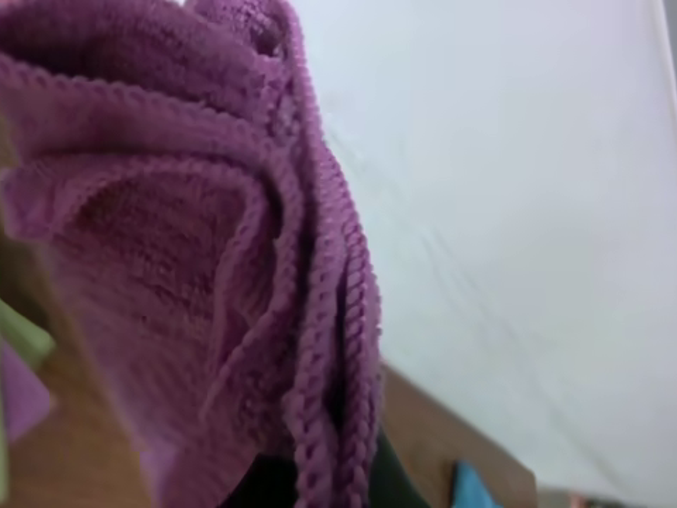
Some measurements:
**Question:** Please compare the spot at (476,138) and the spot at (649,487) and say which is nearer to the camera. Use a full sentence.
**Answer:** Between the spot at (476,138) and the spot at (649,487), the lens is nearest to the spot at (476,138).

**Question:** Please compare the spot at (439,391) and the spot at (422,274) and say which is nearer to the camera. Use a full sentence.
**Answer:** Between the spot at (439,391) and the spot at (422,274), the lens is nearest to the spot at (422,274).

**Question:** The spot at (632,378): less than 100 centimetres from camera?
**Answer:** yep

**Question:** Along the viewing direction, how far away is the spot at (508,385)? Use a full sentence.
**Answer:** Along the camera's viewing axis, the spot at (508,385) is 68.5 centimetres out.

